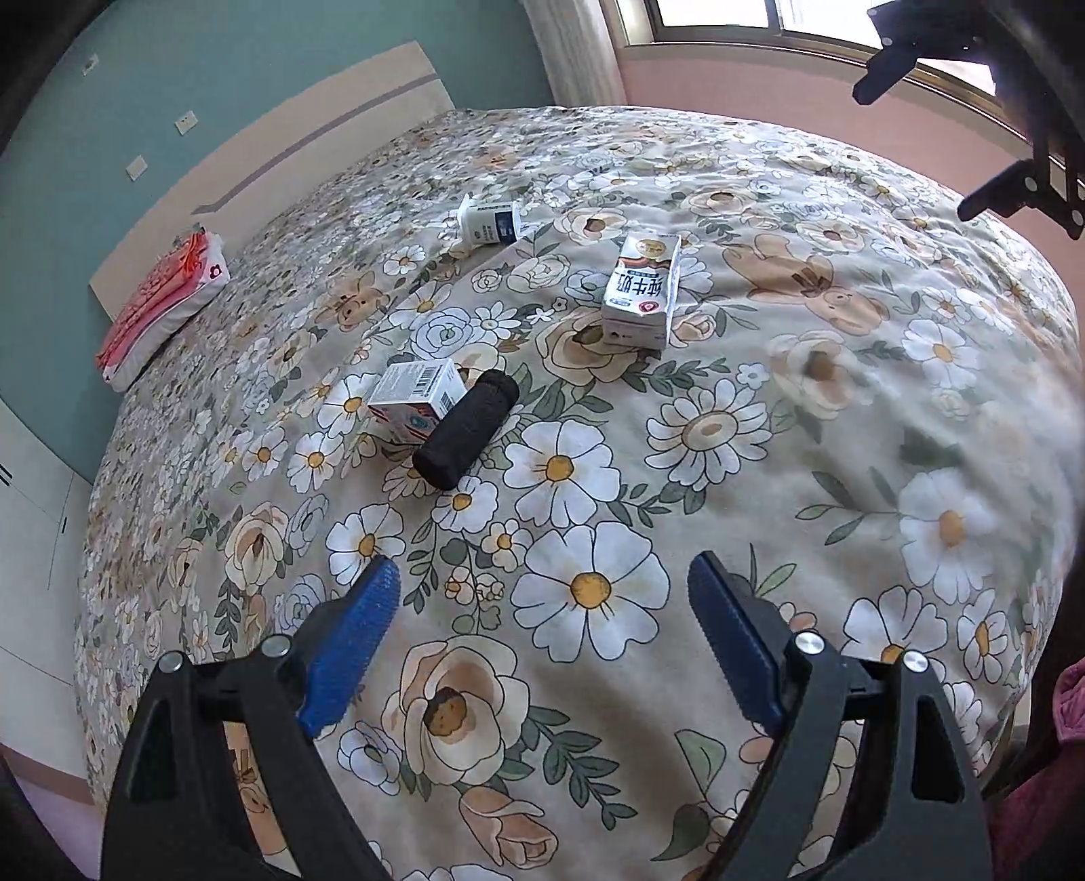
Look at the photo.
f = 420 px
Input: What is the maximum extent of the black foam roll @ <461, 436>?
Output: 89 mm
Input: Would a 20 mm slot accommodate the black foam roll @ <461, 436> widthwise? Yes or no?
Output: no
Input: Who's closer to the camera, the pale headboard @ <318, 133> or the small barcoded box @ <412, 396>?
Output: the small barcoded box
